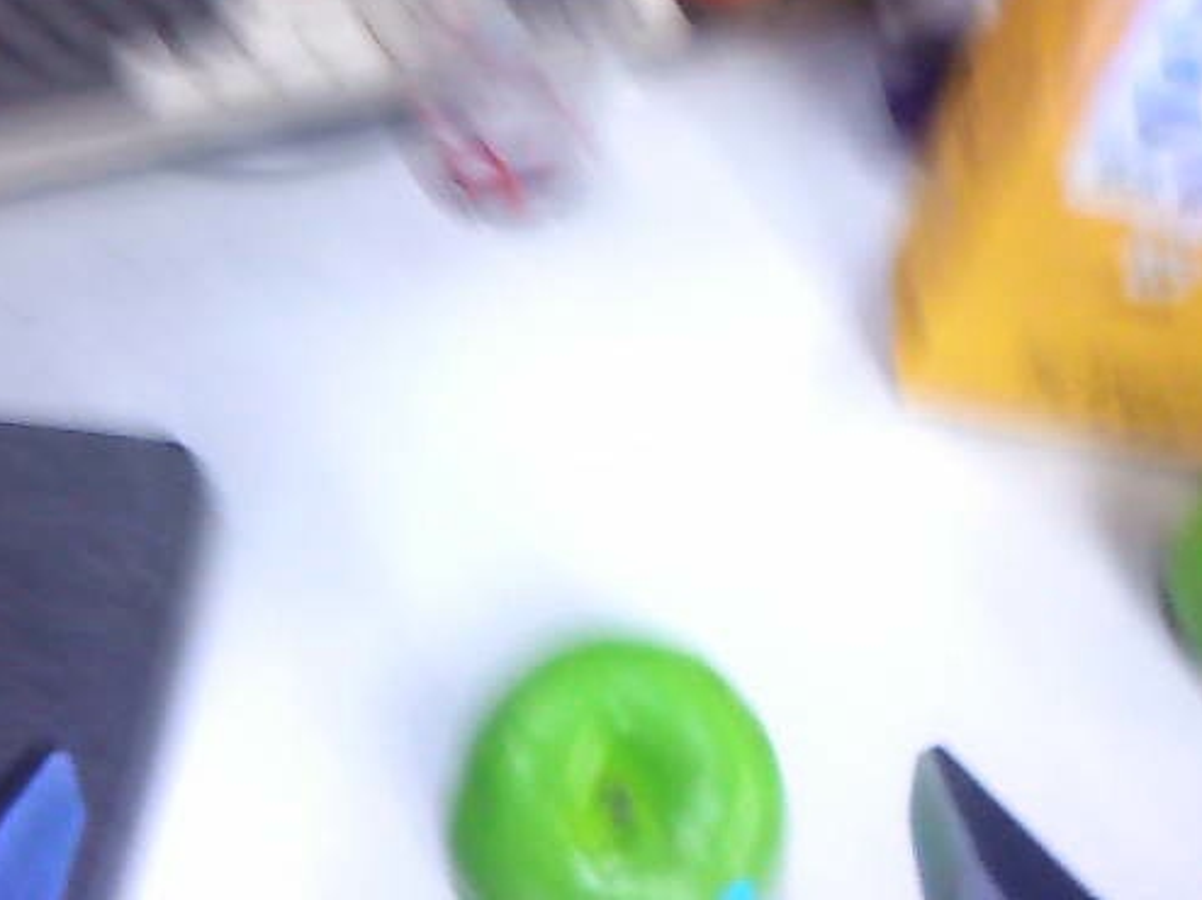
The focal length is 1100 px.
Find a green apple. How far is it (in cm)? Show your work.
Pixel: (619, 779)
Endpoints: (465, 769), (777, 769)
Size in pixels = 777 − 465 = 312 px
Actual size ≈ 6.9 cm
Distance = focal length × actual size ÷ size in pixels = 1100 × 6.9 ÷ 312 = 24.3 cm
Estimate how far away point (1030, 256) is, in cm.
34.3
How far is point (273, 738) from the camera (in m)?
0.300
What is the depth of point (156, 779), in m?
0.289
